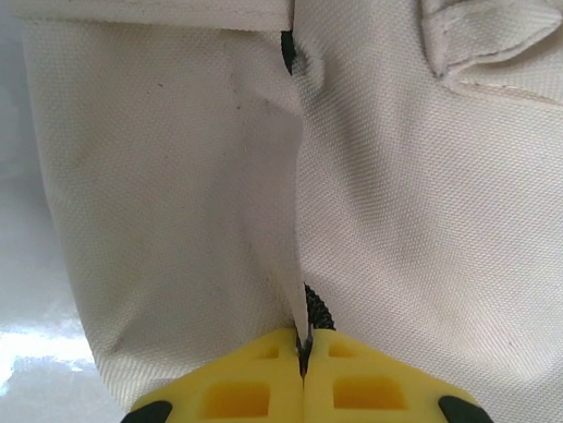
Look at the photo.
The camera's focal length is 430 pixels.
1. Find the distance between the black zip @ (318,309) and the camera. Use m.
Somewhere near 0.106 metres.
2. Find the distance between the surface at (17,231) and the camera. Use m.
Somewhere near 0.112 metres.
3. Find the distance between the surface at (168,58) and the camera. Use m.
Somewhere near 0.088 metres.
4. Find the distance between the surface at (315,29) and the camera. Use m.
Somewhere near 0.089 metres.
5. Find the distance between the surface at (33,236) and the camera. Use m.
Somewhere near 0.114 metres.
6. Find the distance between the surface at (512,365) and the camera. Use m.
Somewhere near 0.123 metres.
